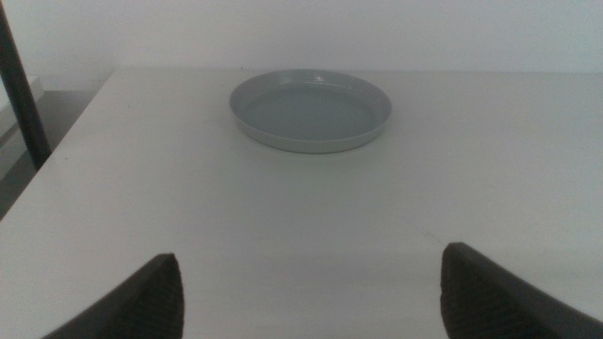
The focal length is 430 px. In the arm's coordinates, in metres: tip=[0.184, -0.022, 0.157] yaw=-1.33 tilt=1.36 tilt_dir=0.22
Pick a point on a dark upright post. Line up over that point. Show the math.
Dark upright post: at (24, 89)
Going straight down, the gripper lands: below the picture
Offset right in the picture: about -0.247 m
Offset up in the picture: about 0.282 m
Picture right, in the arm's axes = (cos(yaw), sin(yaw)) = (cos(-1.33), sin(-1.33)) = (0.238, -0.971)
Picture up, in the arm's axes = (-sin(yaw), cos(yaw)) = (0.971, 0.238)
Move = offset right * picture right + offset up * picture up = -0.247 * (0.238, -0.971) + 0.282 * (0.971, 0.238) = (0.215, 0.307) m
Target = tip + move = (0.184, -0.022) + (0.215, 0.307) = (0.399, 0.285) m
Length of the move = sqrt(0.215^2 + 0.307^2) = 0.375 m
Already lined up (within 0.02 m)? 0.375 >= 0.02, so no
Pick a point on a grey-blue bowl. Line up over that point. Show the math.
Grey-blue bowl: at (311, 109)
Going straight down, the gripper lands: below the picture
Offset right in the picture: about 0.022 m
Offset up in the picture: about 0.397 m
Picture right, in the arm's axes = (cos(yaw), sin(yaw)) = (cos(-1.33), sin(-1.33)) = (0.238, -0.971)
Picture up, in the arm's axes = (-sin(yaw), cos(yaw)) = (0.971, 0.238)
Move = offset right * picture right + offset up * picture up = 0.022 * (0.238, -0.971) + 0.397 * (0.971, 0.238) = (0.391, 0.073) m
Target = tip + move = (0.184, -0.022) + (0.391, 0.073) = (0.575, 0.051) m
Length of the move = sqrt(0.391^2 + 0.073^2) = 0.398 m
Already lined up (within 0.02 m)? 0.398 >= 0.02, so no
